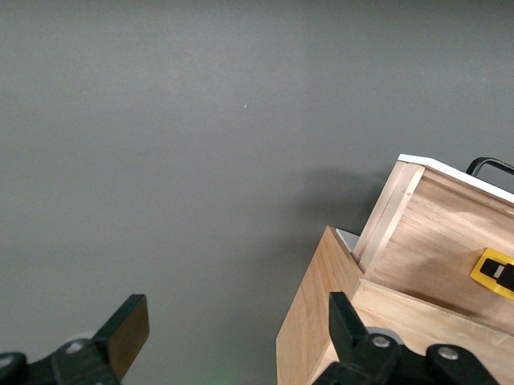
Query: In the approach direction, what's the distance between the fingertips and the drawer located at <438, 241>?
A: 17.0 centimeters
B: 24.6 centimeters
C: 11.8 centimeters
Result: B
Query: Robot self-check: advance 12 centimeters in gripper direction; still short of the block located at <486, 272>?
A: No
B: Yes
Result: B
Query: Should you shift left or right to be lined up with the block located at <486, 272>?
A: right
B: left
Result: A
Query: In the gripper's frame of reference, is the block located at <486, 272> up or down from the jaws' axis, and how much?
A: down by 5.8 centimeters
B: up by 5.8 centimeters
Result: A
